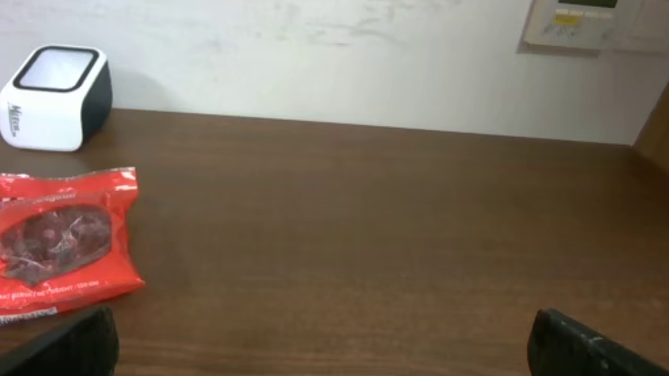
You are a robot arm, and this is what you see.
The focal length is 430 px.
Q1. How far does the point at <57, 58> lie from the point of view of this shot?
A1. 49.8 centimetres

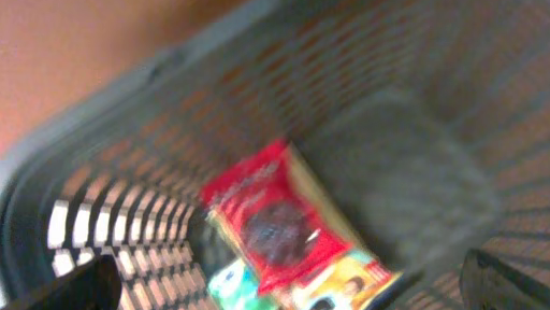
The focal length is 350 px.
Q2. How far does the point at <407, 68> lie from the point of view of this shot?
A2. 40.3 centimetres

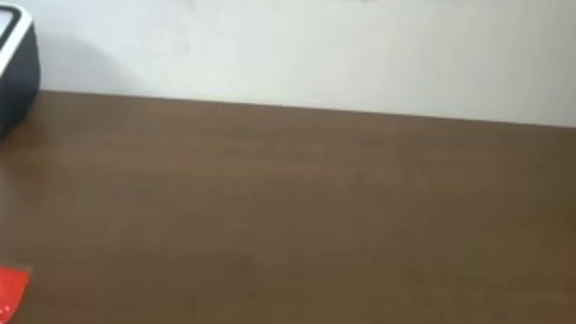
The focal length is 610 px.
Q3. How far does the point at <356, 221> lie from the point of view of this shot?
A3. 45.1 centimetres

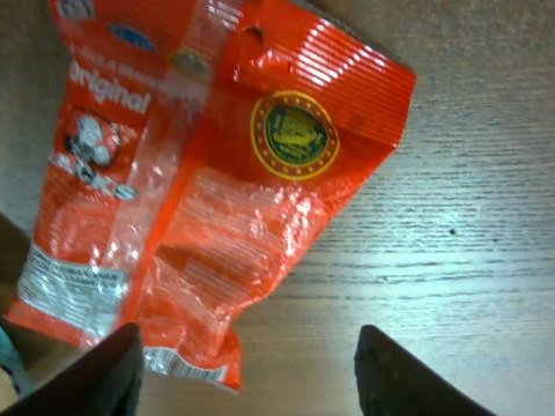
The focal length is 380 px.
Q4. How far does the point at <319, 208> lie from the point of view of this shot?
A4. 12.1 centimetres

